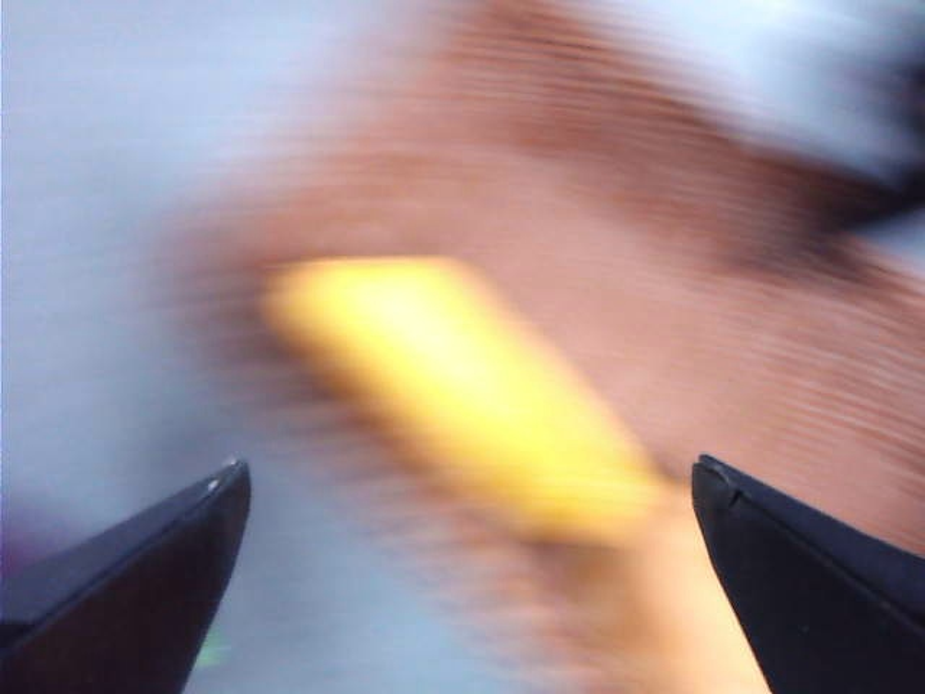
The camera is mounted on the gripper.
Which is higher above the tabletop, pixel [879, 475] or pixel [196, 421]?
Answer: Pixel [879, 475]
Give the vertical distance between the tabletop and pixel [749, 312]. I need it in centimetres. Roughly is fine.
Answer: 6 centimeters
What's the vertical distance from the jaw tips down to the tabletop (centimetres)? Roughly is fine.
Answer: 19 centimeters
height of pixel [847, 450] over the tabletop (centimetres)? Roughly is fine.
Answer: 6 centimeters
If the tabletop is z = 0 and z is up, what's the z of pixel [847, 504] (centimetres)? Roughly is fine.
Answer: 5 centimeters
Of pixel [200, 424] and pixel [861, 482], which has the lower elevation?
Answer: Pixel [200, 424]
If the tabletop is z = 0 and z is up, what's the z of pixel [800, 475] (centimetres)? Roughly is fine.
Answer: 5 centimeters
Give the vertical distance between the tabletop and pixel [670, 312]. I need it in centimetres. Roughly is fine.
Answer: 6 centimeters
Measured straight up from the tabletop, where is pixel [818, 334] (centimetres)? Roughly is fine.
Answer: 6 centimeters
